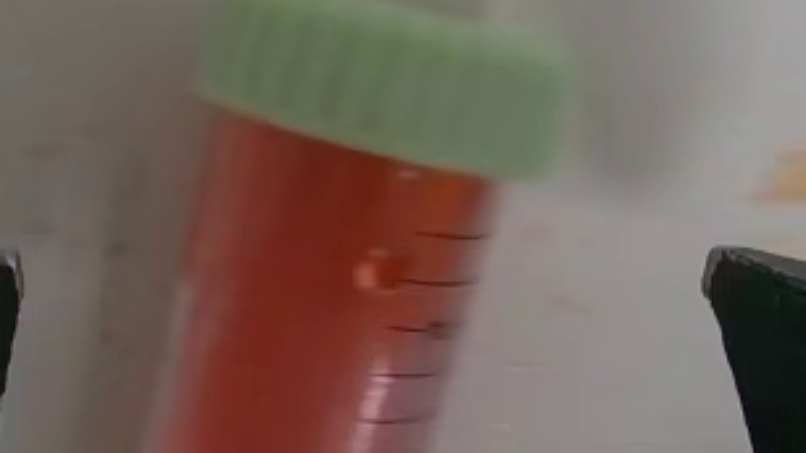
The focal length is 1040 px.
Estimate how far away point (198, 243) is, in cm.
10.7
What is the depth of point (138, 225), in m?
0.12
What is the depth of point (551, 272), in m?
0.12
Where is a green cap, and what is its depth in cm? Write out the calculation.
Location: (359, 72)
Edges: (209, 36), (558, 118)
Span in pixels = √((558 - 209)² + (118 - 36)²) = 359 px
Real span ≈ 3.4 cm
Distance from the camera = focal length × real span / span in pixels = 1040 × 3.4 / 359 = 9.8 cm
